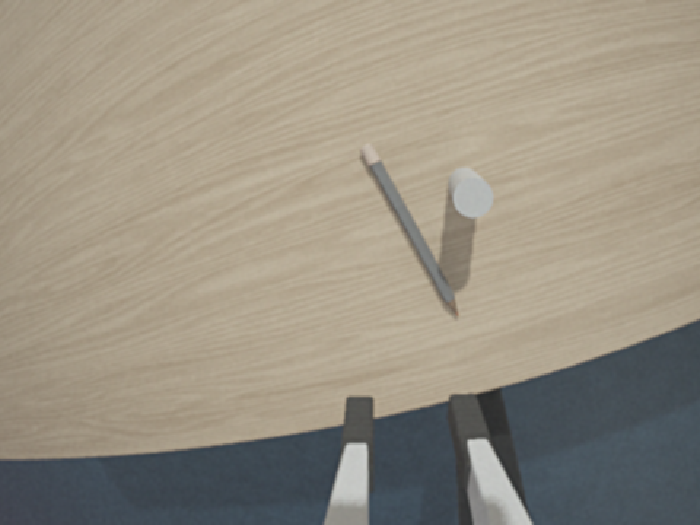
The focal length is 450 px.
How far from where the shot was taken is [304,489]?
1.339m

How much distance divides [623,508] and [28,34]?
187.0 cm

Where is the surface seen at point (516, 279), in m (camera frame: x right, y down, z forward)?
(0.122, 0.012, 0.313)

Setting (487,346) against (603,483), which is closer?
(487,346)

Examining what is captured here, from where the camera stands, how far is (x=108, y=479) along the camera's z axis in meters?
1.537

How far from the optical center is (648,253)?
0.946 feet

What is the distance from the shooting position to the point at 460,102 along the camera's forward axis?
283mm

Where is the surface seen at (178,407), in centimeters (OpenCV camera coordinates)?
(-17.0, 14.2, 40.4)

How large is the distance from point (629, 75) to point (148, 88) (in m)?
0.362

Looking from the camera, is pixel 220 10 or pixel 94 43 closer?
pixel 220 10

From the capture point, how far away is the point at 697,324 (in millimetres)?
965

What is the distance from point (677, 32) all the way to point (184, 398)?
1.723ft

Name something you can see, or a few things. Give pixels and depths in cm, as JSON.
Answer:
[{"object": "pencil", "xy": [409, 225], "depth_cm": 30.5}, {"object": "cylinder", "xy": [470, 193], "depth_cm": 24.1}]

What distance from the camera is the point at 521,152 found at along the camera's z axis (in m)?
0.285

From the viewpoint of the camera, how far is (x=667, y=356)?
1008 millimetres

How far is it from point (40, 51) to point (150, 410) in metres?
0.370

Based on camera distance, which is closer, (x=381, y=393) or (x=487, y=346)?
(x=487, y=346)

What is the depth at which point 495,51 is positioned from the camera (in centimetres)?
26.8
